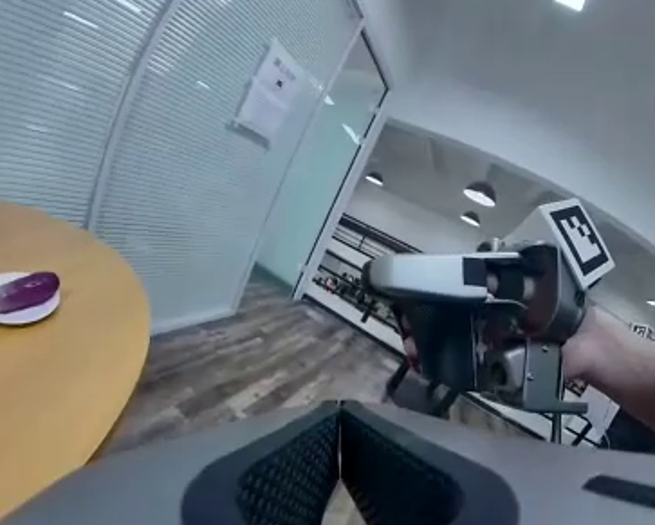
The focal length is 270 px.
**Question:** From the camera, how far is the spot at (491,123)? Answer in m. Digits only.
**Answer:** 2.10

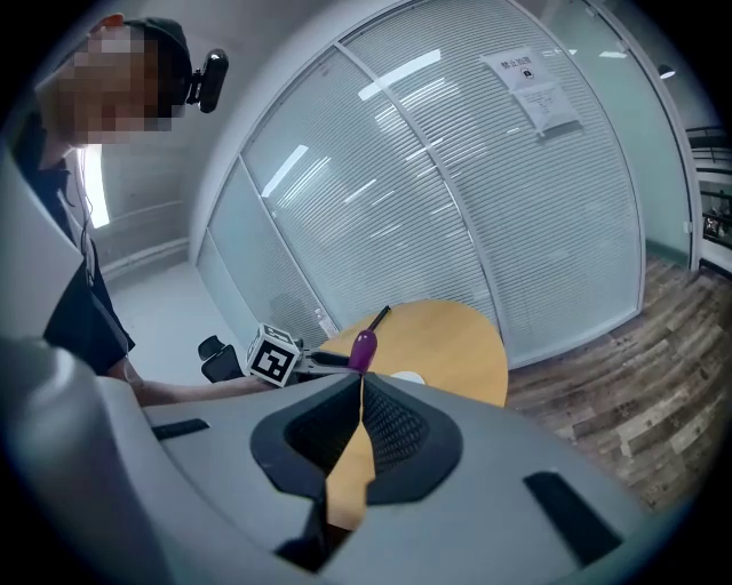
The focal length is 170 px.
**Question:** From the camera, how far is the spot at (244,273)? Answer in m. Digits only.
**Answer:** 1.55

